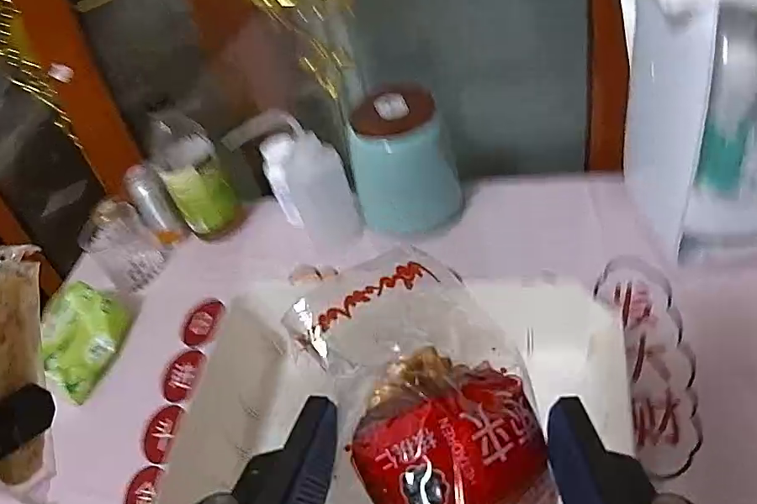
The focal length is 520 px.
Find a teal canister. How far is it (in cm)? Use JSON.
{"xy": [405, 175], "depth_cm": 50.0}
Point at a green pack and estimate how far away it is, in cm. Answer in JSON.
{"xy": [87, 323], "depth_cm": 48.7}
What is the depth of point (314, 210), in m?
0.54
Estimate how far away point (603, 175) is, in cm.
61.4
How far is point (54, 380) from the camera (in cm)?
43.9
